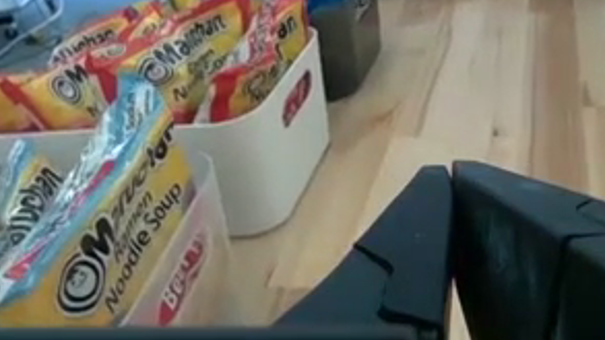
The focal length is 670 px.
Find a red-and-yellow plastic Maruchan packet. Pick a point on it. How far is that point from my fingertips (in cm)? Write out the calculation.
Where the fingertips would meet: at (445, 196), depth ≈ 11.0 cm
Red-and-yellow plastic Maruchan packet: at (9, 116), depth ≈ 42.1 cm
Forward = object depth - fingertip depth = 42.1 - 11.0 = 31.1 cm
Right of the fingertips ≈ -24.7 cm
Down from the fingertips ≈ 0.4 cm
Distance = √(forward² + right² + down²) = √(31.1² + (-24.7)² + 0.4²) = 39.7 cm
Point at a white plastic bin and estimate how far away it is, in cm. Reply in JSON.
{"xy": [265, 147], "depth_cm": 39.4}
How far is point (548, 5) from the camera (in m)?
0.660
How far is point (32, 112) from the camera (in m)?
0.420
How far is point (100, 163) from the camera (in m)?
0.276
